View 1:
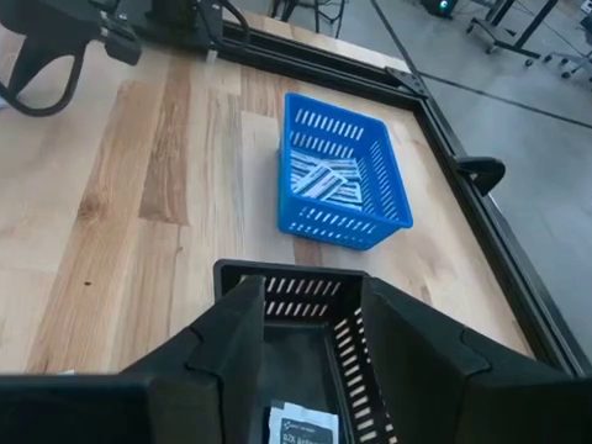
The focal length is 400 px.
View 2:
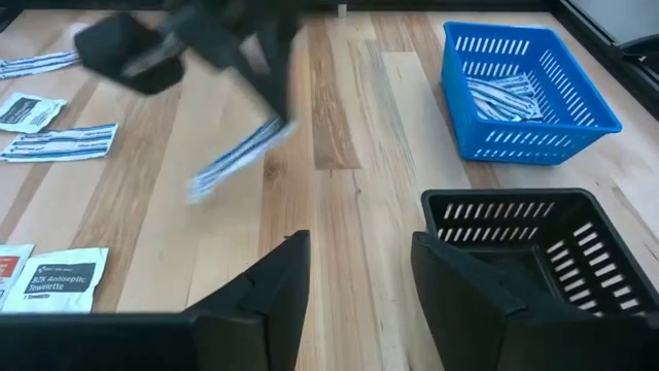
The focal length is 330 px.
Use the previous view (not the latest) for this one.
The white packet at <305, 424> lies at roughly twenty-five centimetres from the camera.
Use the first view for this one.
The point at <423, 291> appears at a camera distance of thirty-eight centimetres.
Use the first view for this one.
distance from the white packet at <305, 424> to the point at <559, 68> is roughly six hundred two centimetres
